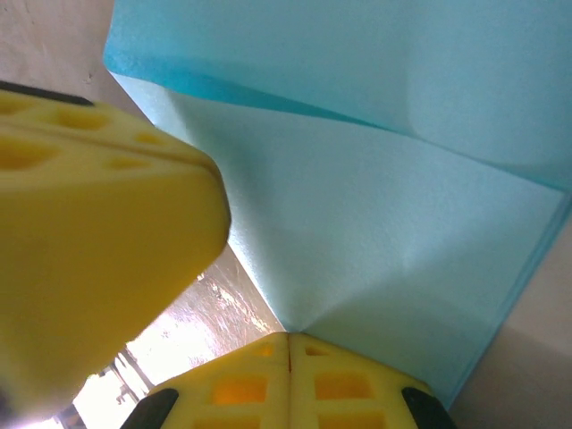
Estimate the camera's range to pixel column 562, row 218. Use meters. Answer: 0.043 meters, roughly.
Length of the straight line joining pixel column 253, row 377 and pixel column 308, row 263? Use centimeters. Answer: Roughly 2.6 centimeters.
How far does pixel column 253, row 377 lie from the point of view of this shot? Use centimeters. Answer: I'd say 7.1 centimeters.
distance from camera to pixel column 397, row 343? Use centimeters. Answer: It's about 6.8 centimeters away.
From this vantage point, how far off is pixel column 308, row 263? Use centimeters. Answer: Estimated at 7.8 centimeters.
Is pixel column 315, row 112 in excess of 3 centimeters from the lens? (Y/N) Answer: Y
